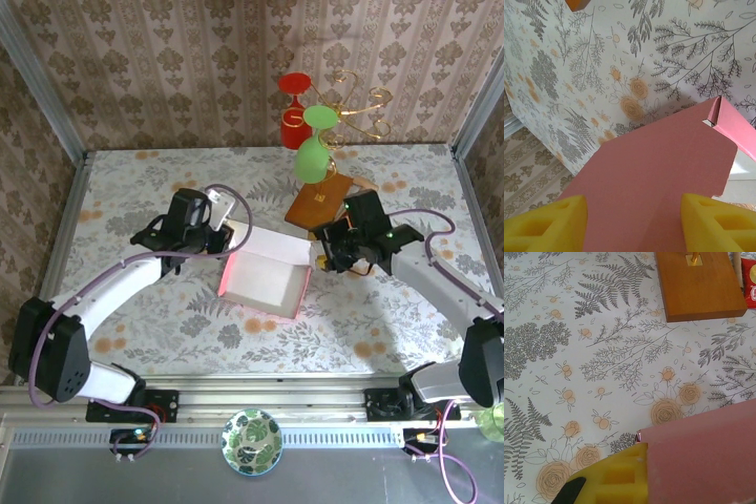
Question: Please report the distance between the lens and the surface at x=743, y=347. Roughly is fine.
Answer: 283 millimetres

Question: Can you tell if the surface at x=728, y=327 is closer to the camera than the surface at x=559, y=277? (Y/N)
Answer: Y

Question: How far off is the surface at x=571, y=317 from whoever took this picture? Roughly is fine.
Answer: 314 millimetres

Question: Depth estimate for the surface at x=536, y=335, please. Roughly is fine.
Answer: 305 millimetres

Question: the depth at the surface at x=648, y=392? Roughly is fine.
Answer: 266 millimetres

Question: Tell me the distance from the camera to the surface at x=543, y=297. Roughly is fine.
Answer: 330 millimetres

